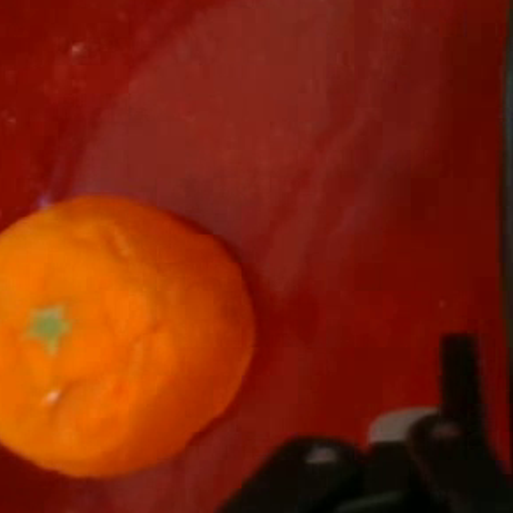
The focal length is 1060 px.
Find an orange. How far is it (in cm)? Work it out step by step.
Position in the image: (97, 332)
Endpoints: (35, 466), (163, 210)
Size in pixels = √((163 - 35)² + (466 - 210)²) = 286 px
True size ≈ 6.2 cm
Distance from the camera = focal length · true size / size in pixels = 1060 · 6.2 / 286 = 23.0 cm
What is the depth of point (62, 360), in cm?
21.3
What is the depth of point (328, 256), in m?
0.27
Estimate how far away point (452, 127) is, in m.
0.27
